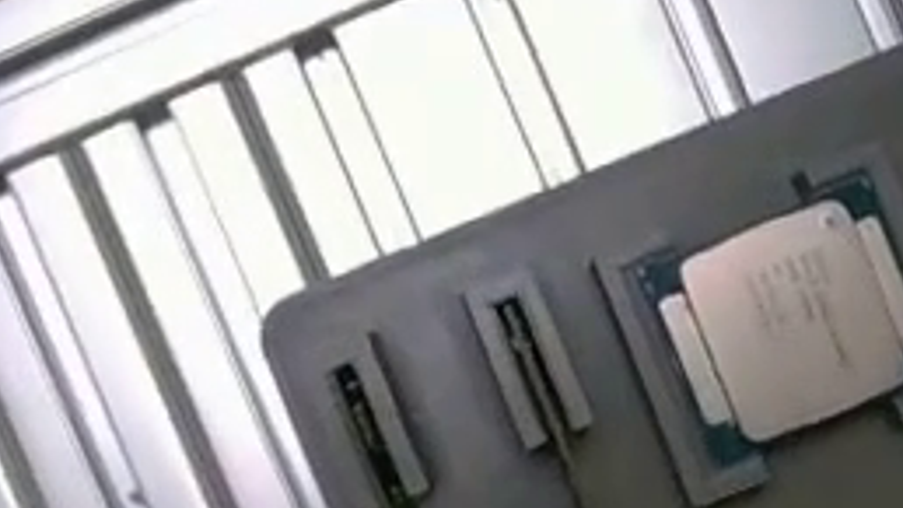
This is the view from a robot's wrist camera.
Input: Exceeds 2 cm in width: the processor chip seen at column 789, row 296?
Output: yes
